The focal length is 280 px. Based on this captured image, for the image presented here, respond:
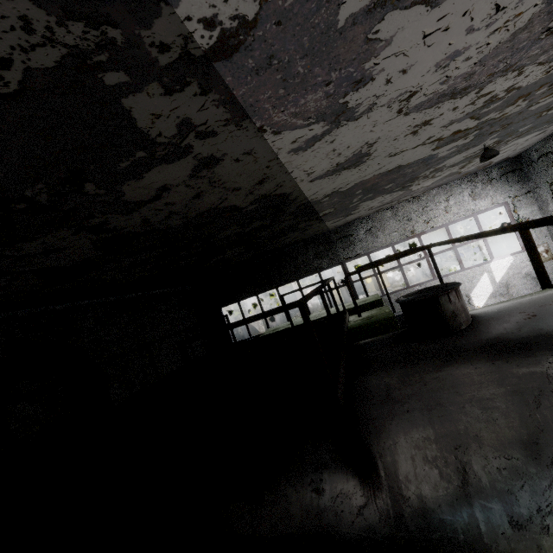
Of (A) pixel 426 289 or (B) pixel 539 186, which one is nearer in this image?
(A) pixel 426 289

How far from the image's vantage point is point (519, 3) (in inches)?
119

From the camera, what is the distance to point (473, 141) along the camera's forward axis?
7.79m

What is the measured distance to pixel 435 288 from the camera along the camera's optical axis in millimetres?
3613

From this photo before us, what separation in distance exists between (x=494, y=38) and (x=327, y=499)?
559 cm

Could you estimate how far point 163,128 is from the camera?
9.73ft

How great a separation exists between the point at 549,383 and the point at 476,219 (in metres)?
13.8

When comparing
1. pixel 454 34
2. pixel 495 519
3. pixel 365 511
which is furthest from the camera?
pixel 454 34

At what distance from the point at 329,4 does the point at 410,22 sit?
1071 mm

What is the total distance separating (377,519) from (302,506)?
2.12ft

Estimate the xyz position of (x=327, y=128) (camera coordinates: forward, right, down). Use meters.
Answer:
(4.20, 0.78, -2.25)

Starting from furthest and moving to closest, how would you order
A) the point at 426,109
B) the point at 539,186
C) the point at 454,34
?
the point at 539,186 → the point at 426,109 → the point at 454,34

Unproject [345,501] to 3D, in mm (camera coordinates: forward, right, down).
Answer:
(2420, 601, 1970)

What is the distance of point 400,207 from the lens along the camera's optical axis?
1418 cm

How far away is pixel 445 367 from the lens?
2.80m

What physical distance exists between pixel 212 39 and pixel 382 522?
13.6 ft

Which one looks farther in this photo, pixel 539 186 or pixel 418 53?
pixel 539 186

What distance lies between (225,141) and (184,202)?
1.76 meters

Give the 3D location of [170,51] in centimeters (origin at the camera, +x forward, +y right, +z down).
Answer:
(217, -83, -176)

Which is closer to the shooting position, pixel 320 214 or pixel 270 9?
pixel 270 9

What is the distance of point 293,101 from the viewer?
3293 millimetres

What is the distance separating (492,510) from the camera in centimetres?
205

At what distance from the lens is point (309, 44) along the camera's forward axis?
2.57m
